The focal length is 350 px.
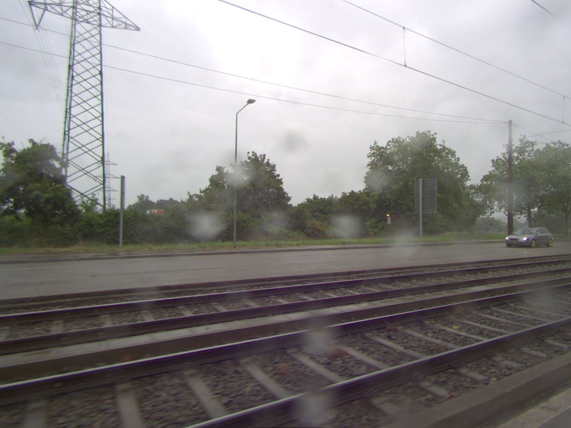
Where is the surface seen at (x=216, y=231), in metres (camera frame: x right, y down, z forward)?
(-5.05, 1.21, 25.68)

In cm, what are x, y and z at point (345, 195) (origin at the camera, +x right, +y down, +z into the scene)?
(680, -200, 3993)

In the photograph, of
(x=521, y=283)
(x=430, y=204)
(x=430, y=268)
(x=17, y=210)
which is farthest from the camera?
(x=430, y=204)

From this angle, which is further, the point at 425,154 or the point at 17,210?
the point at 425,154

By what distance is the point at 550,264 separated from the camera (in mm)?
13874

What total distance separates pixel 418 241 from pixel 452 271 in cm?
1620

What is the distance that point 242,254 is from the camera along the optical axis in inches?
659

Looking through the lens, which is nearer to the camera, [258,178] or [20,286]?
[20,286]

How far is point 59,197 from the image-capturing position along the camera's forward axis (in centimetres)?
1852

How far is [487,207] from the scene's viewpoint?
51.7 m

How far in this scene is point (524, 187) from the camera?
43.6m

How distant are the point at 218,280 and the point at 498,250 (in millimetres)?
12329

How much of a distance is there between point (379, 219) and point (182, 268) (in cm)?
4597

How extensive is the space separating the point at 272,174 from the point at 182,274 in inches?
1121

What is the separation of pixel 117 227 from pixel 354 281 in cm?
1646

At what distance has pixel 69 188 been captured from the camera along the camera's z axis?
62.3ft

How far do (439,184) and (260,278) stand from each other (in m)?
50.2

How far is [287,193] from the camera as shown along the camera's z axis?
42446 mm

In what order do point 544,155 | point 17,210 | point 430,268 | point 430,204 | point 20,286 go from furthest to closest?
1. point 544,155
2. point 430,204
3. point 17,210
4. point 430,268
5. point 20,286

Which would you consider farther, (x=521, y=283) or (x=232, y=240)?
(x=232, y=240)

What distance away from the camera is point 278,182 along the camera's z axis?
34152 mm

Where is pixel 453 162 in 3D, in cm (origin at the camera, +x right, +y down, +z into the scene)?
(2461, -729, 5134)

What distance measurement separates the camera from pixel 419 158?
51.5 metres
